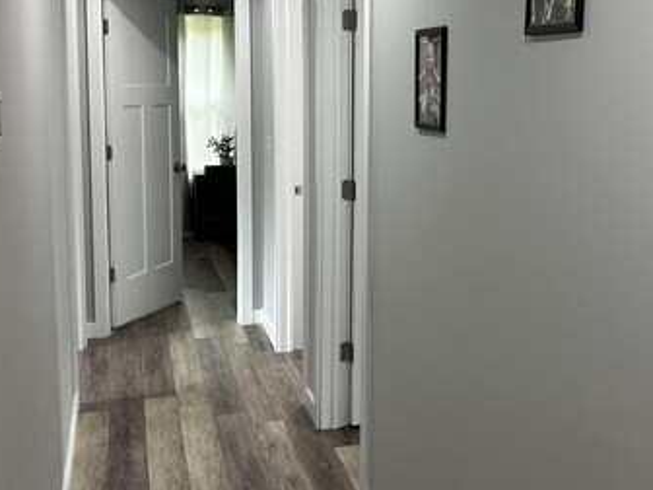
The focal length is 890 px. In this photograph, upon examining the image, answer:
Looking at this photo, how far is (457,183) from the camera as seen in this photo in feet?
7.35

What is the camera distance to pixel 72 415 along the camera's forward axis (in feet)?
13.3

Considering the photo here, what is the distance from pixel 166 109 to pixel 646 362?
4753 mm

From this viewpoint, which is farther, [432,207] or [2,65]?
[432,207]

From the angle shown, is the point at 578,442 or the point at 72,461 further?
the point at 72,461

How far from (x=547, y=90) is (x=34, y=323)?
1.48 meters

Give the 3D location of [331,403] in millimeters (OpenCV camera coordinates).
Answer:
(28, 682, 3942)

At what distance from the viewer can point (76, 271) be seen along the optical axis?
192 inches

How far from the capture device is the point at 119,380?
469cm

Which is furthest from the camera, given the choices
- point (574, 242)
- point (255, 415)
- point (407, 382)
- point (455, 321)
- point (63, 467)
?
point (255, 415)

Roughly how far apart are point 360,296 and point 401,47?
1356 millimetres

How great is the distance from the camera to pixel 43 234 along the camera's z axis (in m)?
2.80

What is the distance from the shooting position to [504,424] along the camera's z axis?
6.67ft

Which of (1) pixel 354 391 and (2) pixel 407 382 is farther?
(1) pixel 354 391

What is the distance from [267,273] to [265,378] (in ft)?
2.87

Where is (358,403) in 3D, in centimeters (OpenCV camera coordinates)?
(15, 69, 396)

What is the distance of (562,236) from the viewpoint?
5.57ft

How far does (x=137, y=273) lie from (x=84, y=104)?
3.58 feet

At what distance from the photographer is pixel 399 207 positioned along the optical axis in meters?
2.71

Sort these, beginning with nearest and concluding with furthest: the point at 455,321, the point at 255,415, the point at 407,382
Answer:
1. the point at 455,321
2. the point at 407,382
3. the point at 255,415

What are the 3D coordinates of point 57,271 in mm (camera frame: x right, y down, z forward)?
(-963, 89, 3383)

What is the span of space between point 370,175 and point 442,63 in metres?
0.75

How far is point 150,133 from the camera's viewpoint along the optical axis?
18.5ft
